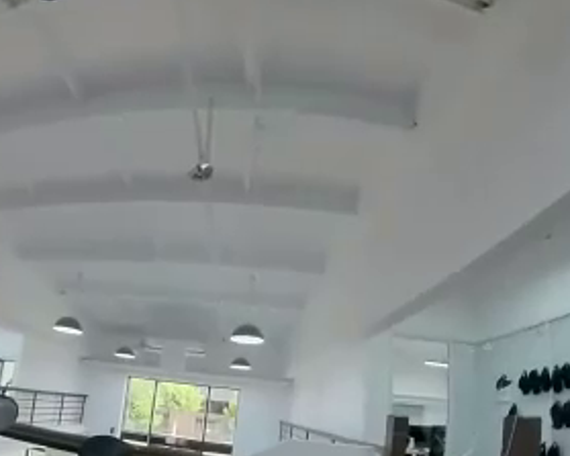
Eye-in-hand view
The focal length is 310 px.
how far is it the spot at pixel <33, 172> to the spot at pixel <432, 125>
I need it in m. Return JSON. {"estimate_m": 4.195}
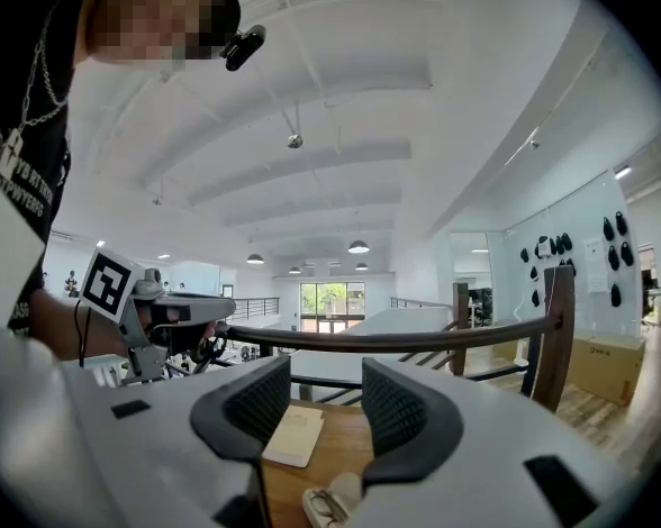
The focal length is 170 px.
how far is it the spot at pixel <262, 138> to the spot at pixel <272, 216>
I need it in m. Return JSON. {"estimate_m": 2.402}
